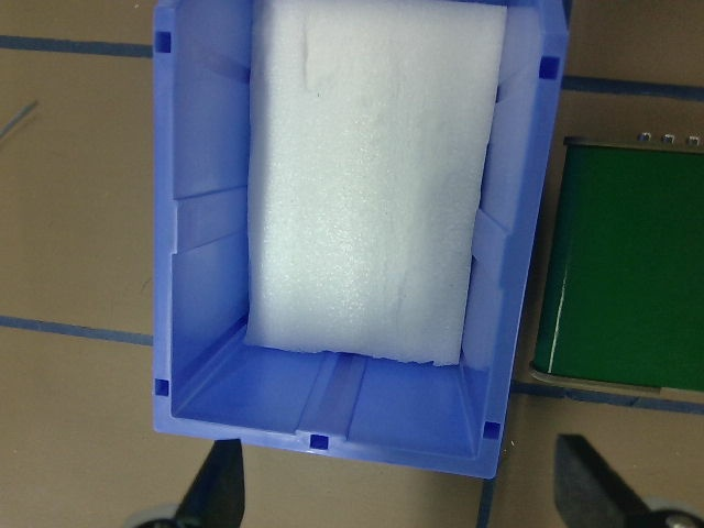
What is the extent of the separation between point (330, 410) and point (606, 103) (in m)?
0.291

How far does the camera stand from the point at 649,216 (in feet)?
1.023

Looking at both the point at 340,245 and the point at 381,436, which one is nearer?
the point at 381,436

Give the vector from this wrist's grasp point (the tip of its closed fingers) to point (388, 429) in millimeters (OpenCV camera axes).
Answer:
(8, 42, 149)

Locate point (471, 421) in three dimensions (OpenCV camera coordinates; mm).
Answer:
(71, 95, 310)

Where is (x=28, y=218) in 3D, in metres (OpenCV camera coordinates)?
(-0.280, -0.041, 0.435)

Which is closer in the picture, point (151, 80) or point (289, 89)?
point (289, 89)

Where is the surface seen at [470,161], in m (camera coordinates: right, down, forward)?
(0.080, -0.073, 0.356)

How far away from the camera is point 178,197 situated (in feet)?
0.927

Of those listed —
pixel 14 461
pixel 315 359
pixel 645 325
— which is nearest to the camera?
pixel 645 325

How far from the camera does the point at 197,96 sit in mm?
290

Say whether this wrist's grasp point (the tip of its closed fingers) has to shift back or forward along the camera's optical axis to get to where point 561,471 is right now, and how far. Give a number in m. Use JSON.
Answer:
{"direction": "back", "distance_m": 0.019}

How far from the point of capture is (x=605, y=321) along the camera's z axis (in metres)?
0.327

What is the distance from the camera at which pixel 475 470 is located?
284mm

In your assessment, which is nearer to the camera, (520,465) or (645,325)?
(645,325)

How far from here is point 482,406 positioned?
0.284 metres

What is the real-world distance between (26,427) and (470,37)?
51.1cm

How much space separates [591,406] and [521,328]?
0.089m

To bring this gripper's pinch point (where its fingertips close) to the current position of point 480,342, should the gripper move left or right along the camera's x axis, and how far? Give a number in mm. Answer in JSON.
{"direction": "right", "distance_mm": 65}

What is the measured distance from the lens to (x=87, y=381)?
1.512 feet

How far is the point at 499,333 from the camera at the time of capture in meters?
0.272

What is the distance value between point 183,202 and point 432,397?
0.207m

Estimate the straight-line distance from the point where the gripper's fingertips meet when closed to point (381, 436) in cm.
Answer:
14.6

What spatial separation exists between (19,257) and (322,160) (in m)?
0.289

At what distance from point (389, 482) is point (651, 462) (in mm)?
218

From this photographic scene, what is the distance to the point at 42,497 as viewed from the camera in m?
0.493

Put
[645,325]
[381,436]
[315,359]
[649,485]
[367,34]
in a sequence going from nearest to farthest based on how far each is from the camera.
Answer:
[381,436] < [645,325] < [367,34] < [315,359] < [649,485]
